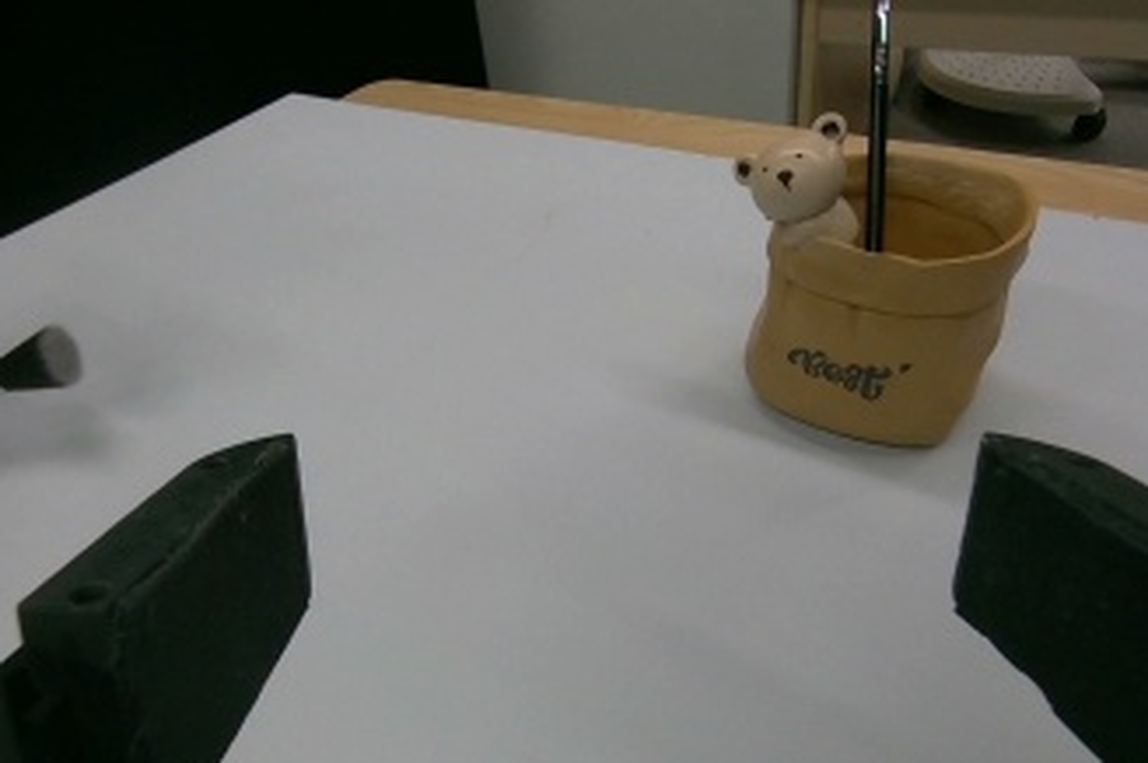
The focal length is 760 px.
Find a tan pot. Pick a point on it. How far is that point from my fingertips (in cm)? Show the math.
Where the fingertips would meet: at (621, 464), depth: about 11.2 cm
Tan pot: at (876, 334), depth: about 23.3 cm
Ahead = object depth - fingertip depth = 23.3 - 11.2 = 12.1 cm
Right of the fingertips: about 8.8 cm
Down from the fingertips: about -3.3 cm
Total distance = sqrt(ahead^2 + right^2 + down^2) = sqrt(12.1^2 + 8.8^2 + (-3.3)^2) = 15.3 cm
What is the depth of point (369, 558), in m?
0.26
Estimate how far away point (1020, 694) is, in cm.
19.6
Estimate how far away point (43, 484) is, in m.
0.32
